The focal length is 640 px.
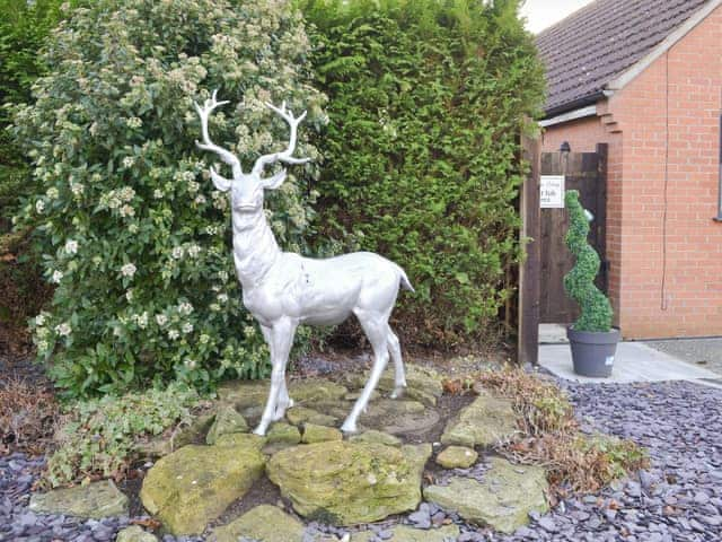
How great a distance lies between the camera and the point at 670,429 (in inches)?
179

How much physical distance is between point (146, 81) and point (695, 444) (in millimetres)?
4395

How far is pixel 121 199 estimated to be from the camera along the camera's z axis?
4156 mm

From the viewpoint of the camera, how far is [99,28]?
461cm

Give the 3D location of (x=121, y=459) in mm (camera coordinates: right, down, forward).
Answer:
(-1368, 1072, 3652)

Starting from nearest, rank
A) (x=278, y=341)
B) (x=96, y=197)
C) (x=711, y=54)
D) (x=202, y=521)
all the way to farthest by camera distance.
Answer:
(x=202, y=521)
(x=278, y=341)
(x=96, y=197)
(x=711, y=54)

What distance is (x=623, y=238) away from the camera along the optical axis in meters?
7.69

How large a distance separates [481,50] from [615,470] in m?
3.94

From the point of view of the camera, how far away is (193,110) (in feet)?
14.0

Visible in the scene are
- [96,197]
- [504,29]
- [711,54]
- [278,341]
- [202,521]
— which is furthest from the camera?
[711,54]

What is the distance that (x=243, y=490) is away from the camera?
3287 millimetres

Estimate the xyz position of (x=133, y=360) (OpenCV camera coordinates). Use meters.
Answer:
(-1.60, 0.63, 4.52)

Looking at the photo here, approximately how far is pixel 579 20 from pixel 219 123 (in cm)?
1092

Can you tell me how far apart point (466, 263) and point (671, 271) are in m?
3.43

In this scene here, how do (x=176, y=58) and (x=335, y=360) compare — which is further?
(x=335, y=360)

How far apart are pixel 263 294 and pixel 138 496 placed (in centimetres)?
126

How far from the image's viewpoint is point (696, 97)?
25.8 ft

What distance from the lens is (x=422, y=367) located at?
208 inches

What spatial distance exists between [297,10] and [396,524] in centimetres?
390

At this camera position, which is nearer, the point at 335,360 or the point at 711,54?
the point at 335,360

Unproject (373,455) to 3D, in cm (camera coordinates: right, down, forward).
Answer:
(7, 95, 331)

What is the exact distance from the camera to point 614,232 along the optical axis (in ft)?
25.7

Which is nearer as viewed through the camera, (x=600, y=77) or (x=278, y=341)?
(x=278, y=341)
